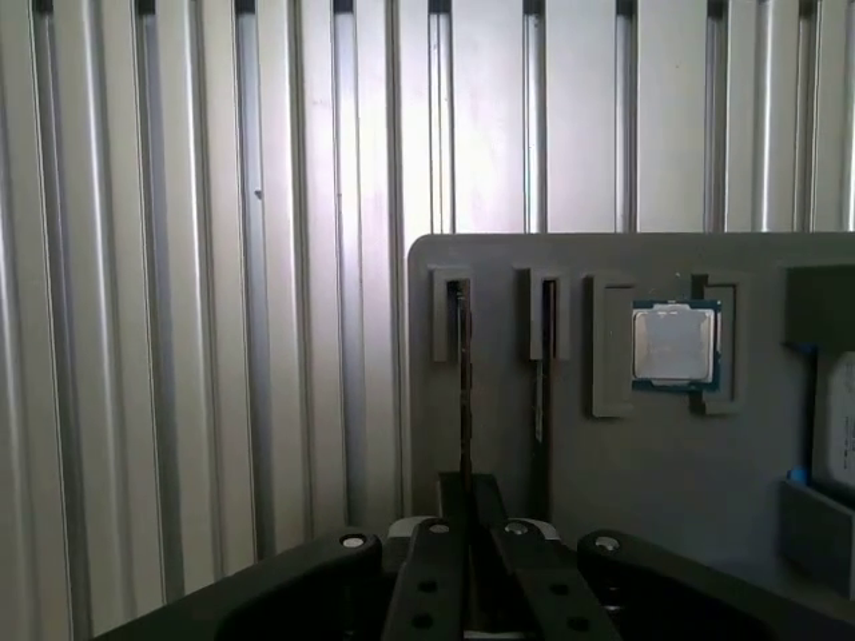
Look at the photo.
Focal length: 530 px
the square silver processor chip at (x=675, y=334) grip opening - 3.3 cm
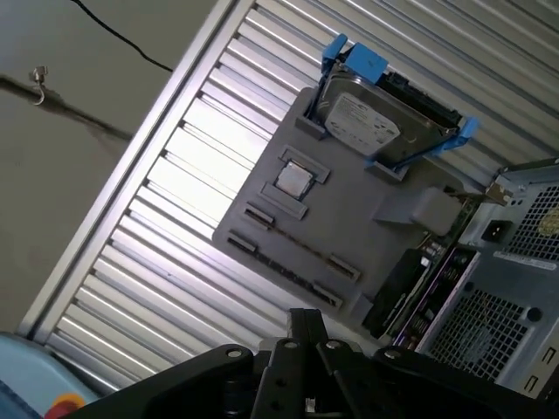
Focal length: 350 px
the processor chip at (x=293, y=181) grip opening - 3.4 cm
